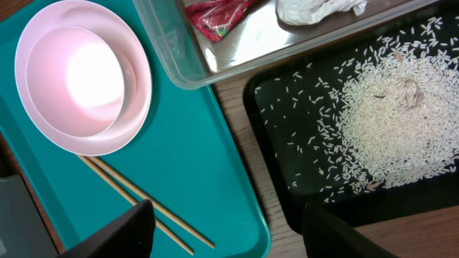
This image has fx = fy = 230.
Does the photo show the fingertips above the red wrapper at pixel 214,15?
No.
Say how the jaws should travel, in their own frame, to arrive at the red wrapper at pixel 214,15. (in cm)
It's 1.6 cm to the left, 7.8 cm up and 20.5 cm forward in the gripper's frame.
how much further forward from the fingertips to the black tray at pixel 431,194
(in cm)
12.4 cm in the pointing direction.
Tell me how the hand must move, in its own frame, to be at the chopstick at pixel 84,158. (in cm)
In the end effector's own frame, reaching the chopstick at pixel 84,158 takes a move of 20.0 cm to the left, 10.1 cm down and 20.2 cm forward.
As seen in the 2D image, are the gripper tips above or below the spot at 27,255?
In the 2D image, the gripper tips are above the spot at 27,255.
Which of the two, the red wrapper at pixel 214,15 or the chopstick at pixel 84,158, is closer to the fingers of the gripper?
The red wrapper is nearest.
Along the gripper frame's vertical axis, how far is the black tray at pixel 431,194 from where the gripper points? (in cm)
The up/down move of the end effector in its own frame that lines it up with the black tray at pixel 431,194 is 9.6 cm down.
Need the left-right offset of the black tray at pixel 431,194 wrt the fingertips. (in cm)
From here, 21.7 cm to the right.
